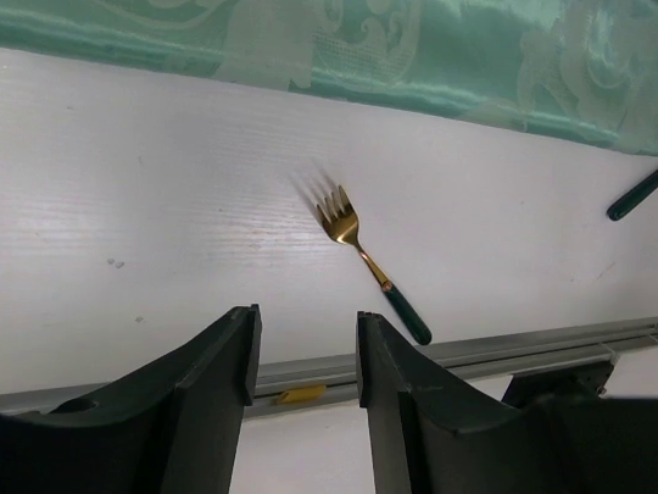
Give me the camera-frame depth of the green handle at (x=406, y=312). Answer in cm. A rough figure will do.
38 cm
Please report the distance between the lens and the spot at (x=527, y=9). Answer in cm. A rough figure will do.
31 cm
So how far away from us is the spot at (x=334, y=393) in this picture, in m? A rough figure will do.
0.39 m
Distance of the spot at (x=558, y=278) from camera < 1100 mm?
yes
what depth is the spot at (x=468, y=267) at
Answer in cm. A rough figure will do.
40 cm
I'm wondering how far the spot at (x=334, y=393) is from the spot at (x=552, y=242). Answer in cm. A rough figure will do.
24 cm
